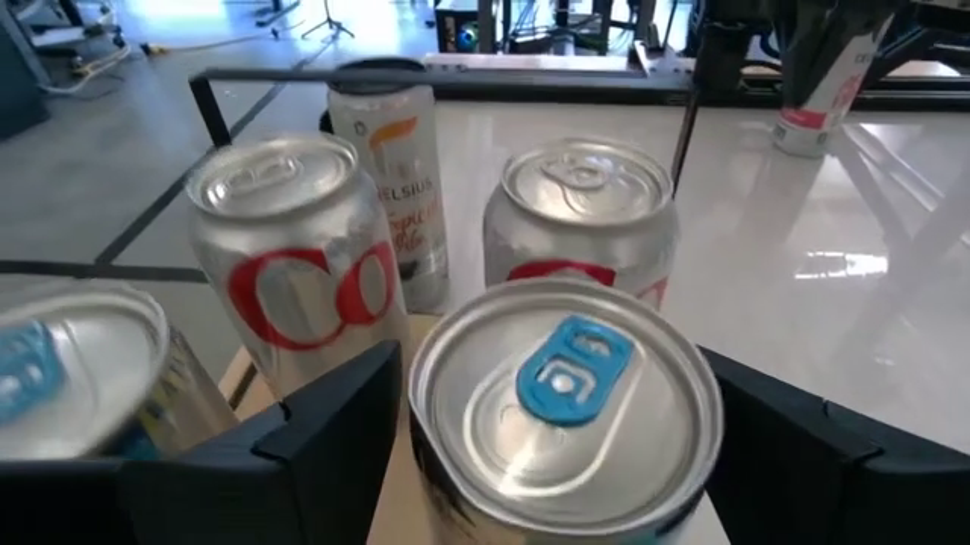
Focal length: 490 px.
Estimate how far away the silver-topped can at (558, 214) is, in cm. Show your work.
Real span ~ 6.1 cm
Edge pixels: (487, 205), (678, 229)
Apparent span = sqrt((678 - 487)**2 + (229 - 205)**2) = 193 px
Depth = focal length * real span / apparent span = 490 * 6.1 / 193 = 15.5 cm
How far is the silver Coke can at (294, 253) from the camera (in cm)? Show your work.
Real span ~ 5.9 cm
Edge pixels: (216, 289), (383, 214)
Apparent span = sqrt((383 - 216)**2 + (289 - 214)**2) = 183 px
Depth = focal length * real span / apparent span = 490 * 5.9 / 183 = 15.8 cm
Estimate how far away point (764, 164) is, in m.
0.53
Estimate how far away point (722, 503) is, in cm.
8.6
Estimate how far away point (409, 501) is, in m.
0.20
